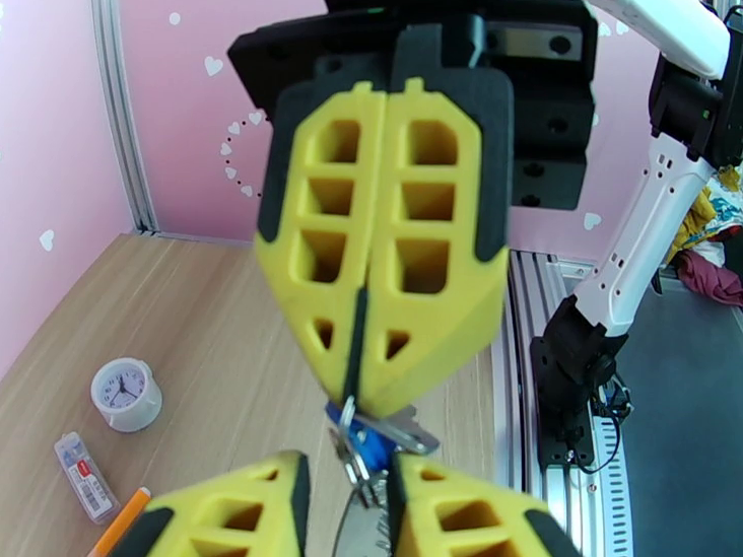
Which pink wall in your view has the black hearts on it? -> The hearts on the pink walls are white, not black.
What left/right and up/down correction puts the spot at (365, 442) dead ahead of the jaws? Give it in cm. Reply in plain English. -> Getting the TCP in line with the spot at (365, 442) takes 0.1 cm to the right and 1.4 cm up.
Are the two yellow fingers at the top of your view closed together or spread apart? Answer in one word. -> Closed
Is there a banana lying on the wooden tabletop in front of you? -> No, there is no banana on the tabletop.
